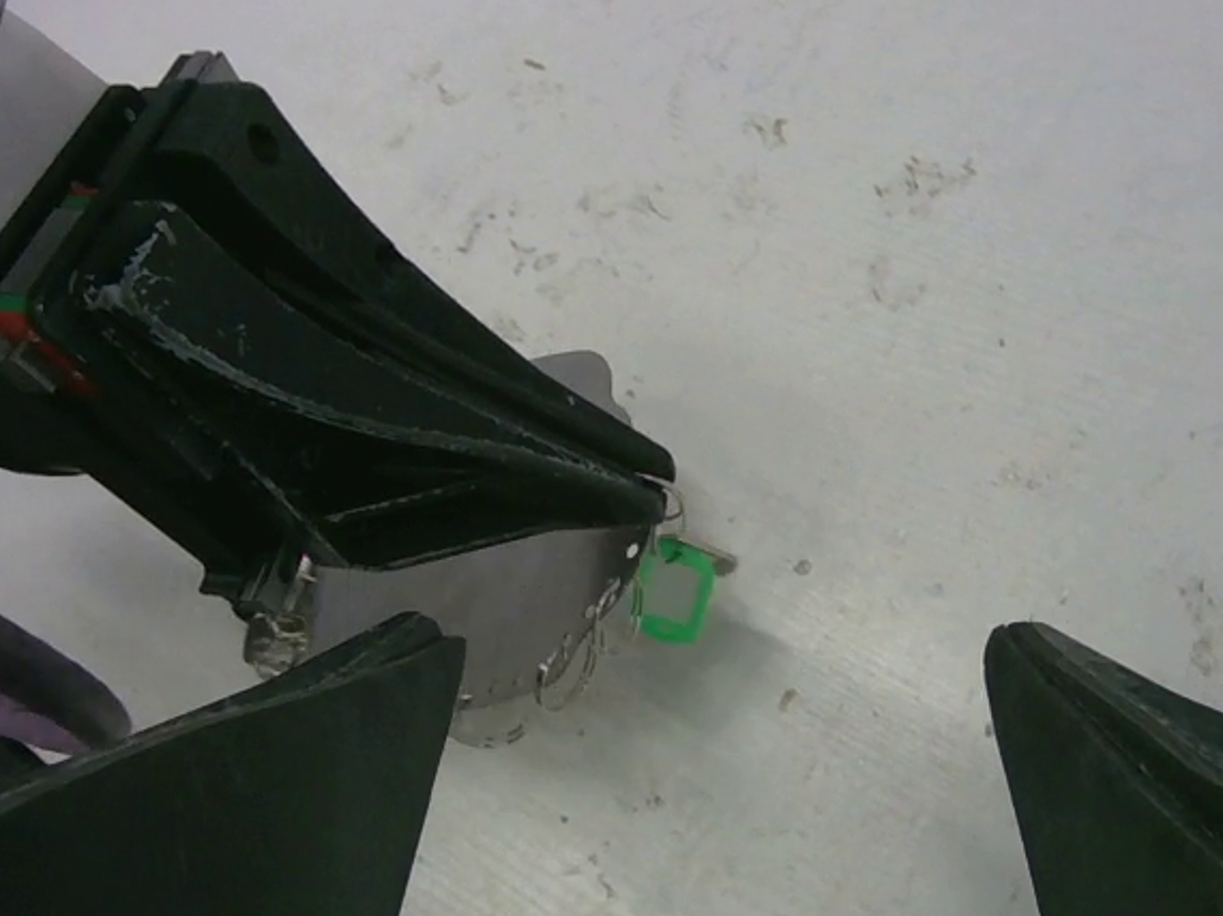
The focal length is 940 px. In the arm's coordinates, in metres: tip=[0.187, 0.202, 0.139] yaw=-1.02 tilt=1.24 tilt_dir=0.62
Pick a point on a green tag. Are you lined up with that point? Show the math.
Green tag: at (676, 631)
Spot straight below the gripper: (826, 739)
Error right in the picture ~ -0.041 m
Error up in the picture ~ 0.031 m
Picture right, in the arm's axes = (cos(yaw), sin(yaw)) = (cos(-1.02), sin(-1.02)) = (0.523, -0.852)
Picture up, in the arm's axes = (-sin(yaw), cos(yaw)) = (0.852, 0.523)
Move = error right * picture right + error up * picture up = -0.041 * (0.523, -0.852) + 0.031 * (0.852, 0.523) = (0.005, 0.051) m
Target = tip + move = (0.187, 0.202) + (0.005, 0.051) = (0.192, 0.253) m
Length of the move = sqrt(0.005**2 + 0.051**2) = 0.051 m
Lined up (within 0.02 m)? 0.051 >= 0.02, so no
